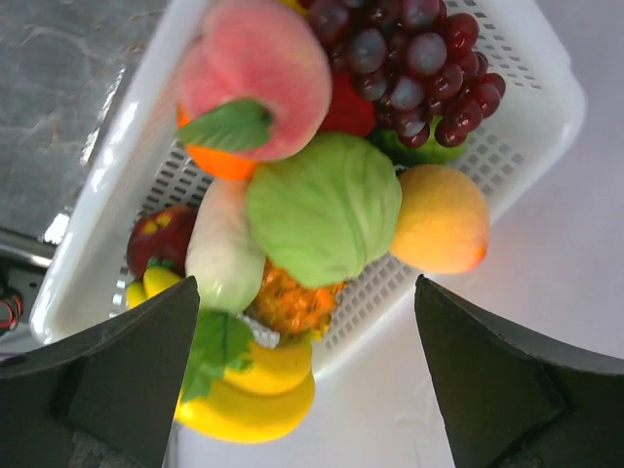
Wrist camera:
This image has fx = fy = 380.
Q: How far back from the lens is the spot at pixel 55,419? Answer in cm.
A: 6.6 cm.
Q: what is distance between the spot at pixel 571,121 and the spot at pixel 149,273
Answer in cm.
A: 31.1 cm.
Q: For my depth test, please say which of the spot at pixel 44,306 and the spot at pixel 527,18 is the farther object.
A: The spot at pixel 44,306.
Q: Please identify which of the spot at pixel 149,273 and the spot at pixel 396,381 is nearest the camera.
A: The spot at pixel 149,273.
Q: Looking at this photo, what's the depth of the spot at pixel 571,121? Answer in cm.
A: 25.9 cm.
